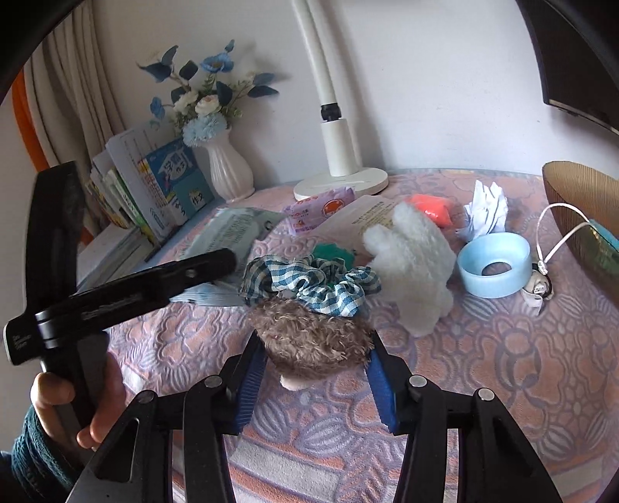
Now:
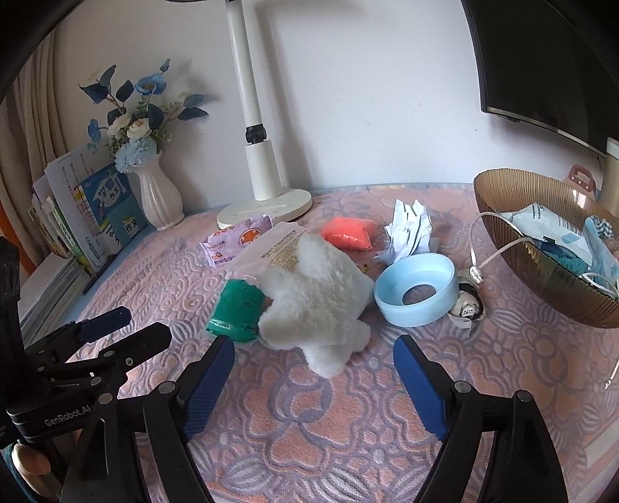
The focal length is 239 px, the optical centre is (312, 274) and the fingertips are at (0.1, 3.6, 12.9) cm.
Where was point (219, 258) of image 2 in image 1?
[301, 226]
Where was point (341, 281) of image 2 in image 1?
[436, 246]
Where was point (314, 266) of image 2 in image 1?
[413, 228]
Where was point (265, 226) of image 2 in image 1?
[348, 198]
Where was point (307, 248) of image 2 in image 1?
[403, 213]
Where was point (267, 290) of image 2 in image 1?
[371, 245]
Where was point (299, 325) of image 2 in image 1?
[404, 277]
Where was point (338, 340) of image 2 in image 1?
[434, 298]
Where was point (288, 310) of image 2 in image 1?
[394, 262]
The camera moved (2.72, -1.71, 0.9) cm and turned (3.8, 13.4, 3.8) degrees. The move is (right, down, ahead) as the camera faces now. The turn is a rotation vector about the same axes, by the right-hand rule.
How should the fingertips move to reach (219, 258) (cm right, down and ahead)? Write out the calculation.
Same point in image 1: (301, 226)
Lens distortion: too large to triangulate
Depth ~ 27.0 cm
Right of the camera ~ -11.1 cm
Down from the camera ~ -1.9 cm
From the fingertips = (right, down, depth) - fingertips = (-11.1, -1.9, 27.0) - (0.1, 3.6, 12.9) = (-11.2, -5.5, 14.1) cm
Would the fingertips close on that exact spot? no
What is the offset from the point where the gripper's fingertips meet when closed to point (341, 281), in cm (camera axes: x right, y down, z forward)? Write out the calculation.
Same point in image 1: (436, 246)
Lens distortion: too large to triangulate
Depth ~ 15.9 cm
Right of the camera = (x - centre x) * depth / focal length = (341 - 312) * 15.9 / 239 = 1.9 cm
Down from the camera = (y - centre y) * depth / focal length = (281 - 274) * 15.9 / 239 = 0.5 cm
From the fingertips = (right, down, depth) - fingertips = (1.9, 0.5, 15.9) - (0.1, 3.6, 12.9) = (1.8, -3.1, 3.0) cm
Would the fingertips close on that exact spot? no
